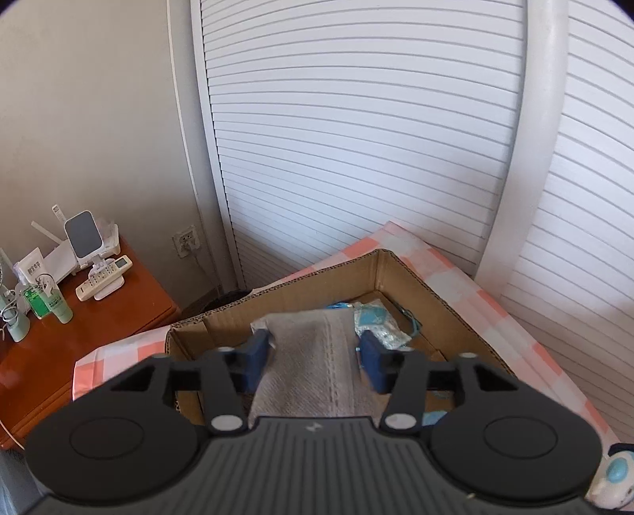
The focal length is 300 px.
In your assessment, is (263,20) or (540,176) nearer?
(540,176)

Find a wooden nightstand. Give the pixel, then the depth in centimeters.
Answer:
[99,309], 44.1 centimeters

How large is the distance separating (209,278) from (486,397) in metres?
1.057

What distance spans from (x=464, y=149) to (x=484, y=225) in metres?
0.116

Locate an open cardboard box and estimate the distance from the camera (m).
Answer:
[416,277], 0.289 m

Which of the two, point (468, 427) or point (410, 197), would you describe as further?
point (410, 197)

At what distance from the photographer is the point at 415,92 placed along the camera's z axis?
347mm

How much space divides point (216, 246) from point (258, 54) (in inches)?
25.84

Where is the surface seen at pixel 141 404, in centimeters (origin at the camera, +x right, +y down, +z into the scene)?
(-4.4, 3.5, 6.0)

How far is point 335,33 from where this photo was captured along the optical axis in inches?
14.25

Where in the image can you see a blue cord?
[414,325]

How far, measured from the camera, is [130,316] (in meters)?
0.432

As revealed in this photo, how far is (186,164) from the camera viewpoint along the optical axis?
0.774 metres

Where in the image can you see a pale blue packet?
(377, 325)

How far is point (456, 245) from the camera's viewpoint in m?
0.434

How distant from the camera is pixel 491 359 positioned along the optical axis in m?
0.209

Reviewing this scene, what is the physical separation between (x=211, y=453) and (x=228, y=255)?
1.019 meters

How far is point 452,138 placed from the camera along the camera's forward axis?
0.349 metres

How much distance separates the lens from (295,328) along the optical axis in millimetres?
140

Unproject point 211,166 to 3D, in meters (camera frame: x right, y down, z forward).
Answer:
(-0.296, -0.294, 0.800)

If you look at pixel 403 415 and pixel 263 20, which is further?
pixel 263 20

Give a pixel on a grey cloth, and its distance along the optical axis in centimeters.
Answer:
(309, 380), 12.0 centimeters
